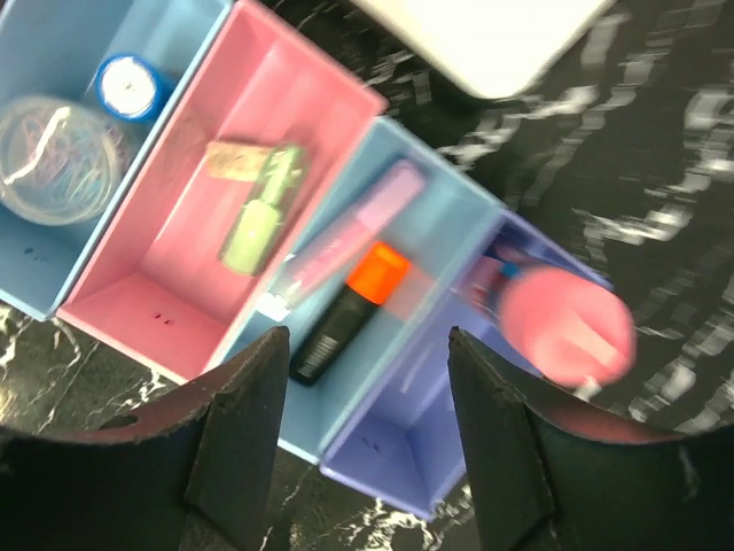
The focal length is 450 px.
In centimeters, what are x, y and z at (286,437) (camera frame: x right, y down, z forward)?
(-4.6, 8.4, 23.9)

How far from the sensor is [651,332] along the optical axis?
0.33 meters

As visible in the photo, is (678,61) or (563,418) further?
(678,61)

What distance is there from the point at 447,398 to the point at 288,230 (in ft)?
0.51

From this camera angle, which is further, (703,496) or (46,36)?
(46,36)

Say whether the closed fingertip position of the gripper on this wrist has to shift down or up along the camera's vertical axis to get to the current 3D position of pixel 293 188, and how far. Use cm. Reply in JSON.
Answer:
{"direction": "up", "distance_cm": 7.1}

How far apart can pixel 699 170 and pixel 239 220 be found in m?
0.30

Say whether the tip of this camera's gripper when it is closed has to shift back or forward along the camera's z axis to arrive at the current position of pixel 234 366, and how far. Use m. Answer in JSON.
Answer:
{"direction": "back", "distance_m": 0.041}

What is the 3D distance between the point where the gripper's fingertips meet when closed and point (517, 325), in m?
0.07

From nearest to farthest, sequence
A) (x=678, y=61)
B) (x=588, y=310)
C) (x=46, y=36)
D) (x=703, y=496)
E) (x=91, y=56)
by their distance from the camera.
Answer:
(x=703, y=496) < (x=588, y=310) < (x=46, y=36) < (x=91, y=56) < (x=678, y=61)

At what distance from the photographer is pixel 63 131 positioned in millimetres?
213

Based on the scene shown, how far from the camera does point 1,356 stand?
0.29 m

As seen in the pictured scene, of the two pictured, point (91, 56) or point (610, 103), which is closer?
point (91, 56)

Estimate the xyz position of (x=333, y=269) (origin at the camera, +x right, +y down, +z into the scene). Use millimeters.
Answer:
(-23, -7, 276)

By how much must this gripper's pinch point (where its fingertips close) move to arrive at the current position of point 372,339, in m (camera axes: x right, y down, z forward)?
(0.002, 0.016, 0.119)

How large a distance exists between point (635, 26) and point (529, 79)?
0.10m

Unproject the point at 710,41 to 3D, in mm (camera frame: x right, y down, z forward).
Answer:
(210, -147, 275)

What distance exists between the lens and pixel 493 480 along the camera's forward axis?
9.5cm

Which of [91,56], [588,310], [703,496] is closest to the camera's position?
[703,496]

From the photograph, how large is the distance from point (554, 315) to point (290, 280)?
0.526ft

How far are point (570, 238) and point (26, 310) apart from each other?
31.0cm

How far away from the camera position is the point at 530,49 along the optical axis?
22.5 centimetres

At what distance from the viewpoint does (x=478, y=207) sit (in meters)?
0.24

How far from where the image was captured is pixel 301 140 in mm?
264

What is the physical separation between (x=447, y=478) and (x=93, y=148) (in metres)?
0.26

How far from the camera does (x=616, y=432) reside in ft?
0.21

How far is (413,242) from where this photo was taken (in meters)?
0.29
